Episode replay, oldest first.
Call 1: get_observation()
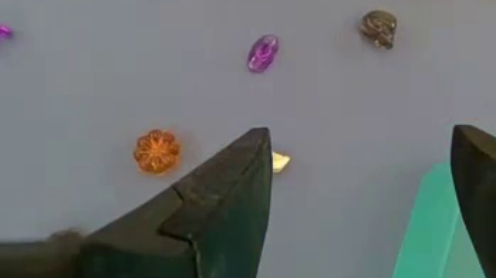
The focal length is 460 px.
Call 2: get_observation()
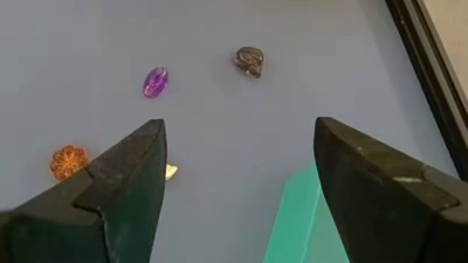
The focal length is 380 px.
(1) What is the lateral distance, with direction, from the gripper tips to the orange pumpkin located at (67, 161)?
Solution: 9.7 centimeters to the left
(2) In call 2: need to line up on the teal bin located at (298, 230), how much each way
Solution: 4.4 centimeters to the right, 10.3 centimeters down
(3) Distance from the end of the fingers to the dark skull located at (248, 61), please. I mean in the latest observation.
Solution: 17.8 centimeters
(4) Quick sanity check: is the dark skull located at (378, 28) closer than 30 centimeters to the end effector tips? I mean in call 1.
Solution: yep
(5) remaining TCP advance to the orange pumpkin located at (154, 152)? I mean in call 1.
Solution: 11.5 centimeters
